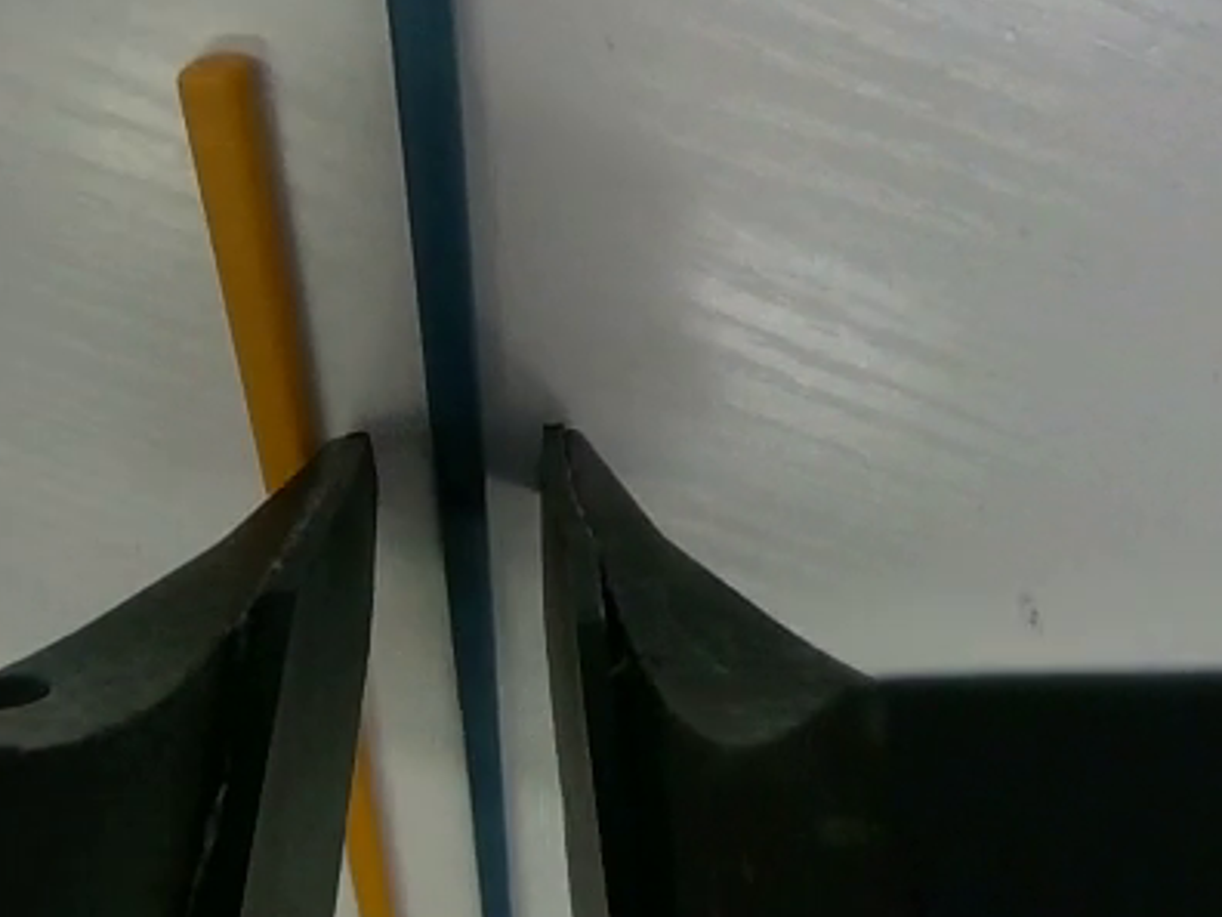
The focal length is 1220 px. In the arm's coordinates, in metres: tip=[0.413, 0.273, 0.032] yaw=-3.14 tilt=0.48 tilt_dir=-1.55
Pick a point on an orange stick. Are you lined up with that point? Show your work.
Orange stick: pixel (223, 97)
Going straight down, the gripper lands at: (457, 456)
Error right in the picture ≈ -0.022 m
Error up in the picture ≈ 0.046 m
Picture right, in the arm's axes = (cos(yaw), sin(yaw)) = (cos(-3.14), sin(-3.14)) = (-1.000, -0.002)
Picture up, in the arm's axes = (-sin(yaw), cos(yaw)) = (0.002, -1.000)
Move = error right * picture right + error up * picture up = -0.022 * (-1.000, -0.002) + 0.046 * (0.002, -1.000) = (0.022, -0.046) m
Goal = tip + move = (0.413, 0.273) + (0.022, -0.046) = (0.435, 0.227) m
Length of the move = sqrt(0.022^2 + (-0.046)^2) = 0.051 m
Lined up (within 0.02 m)? 0.051 >= 0.02, so no
